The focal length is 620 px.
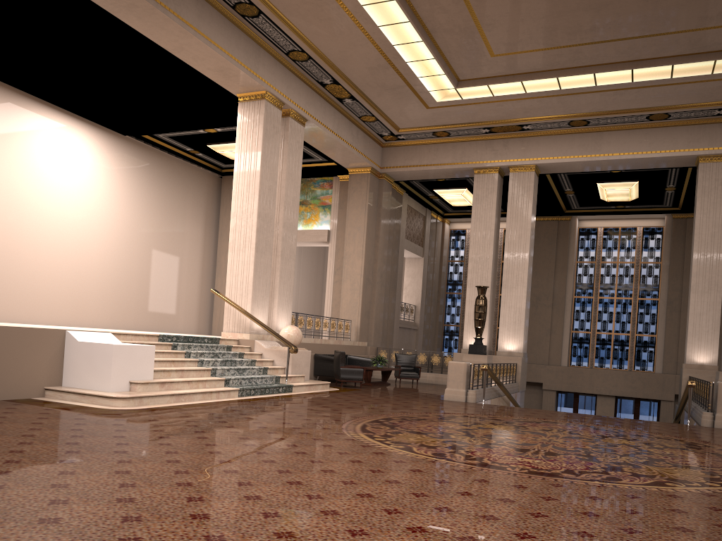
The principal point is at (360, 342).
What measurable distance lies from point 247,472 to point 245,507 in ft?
3.29

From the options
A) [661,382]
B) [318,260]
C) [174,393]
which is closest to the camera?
[174,393]

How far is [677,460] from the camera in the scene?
6.92 metres

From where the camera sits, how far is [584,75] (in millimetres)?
13773

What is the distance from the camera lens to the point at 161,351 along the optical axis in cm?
1044

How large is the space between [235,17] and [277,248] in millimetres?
4791

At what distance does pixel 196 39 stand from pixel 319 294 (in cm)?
1719

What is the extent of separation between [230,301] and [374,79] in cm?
646

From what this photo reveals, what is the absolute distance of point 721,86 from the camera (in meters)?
13.8

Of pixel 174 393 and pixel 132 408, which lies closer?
pixel 132 408

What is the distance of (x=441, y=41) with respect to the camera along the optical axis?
1291cm

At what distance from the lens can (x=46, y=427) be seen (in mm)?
6217

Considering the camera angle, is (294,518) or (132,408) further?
(132,408)

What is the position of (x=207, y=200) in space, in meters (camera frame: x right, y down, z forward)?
(-5.09, -4.70, 20.62)

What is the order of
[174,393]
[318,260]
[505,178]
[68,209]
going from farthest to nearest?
[318,260] > [505,178] > [68,209] > [174,393]

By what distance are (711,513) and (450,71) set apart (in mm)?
12300

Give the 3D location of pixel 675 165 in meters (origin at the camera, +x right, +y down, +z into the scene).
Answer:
(8.41, -4.70, 16.59)

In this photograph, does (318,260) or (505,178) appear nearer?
(505,178)

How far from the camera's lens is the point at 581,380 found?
74.6ft

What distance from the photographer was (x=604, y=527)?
3919mm

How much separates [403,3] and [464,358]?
8566 millimetres

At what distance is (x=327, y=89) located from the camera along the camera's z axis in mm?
15249

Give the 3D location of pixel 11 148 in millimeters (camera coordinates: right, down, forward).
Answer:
(-7992, -4414, 14211)
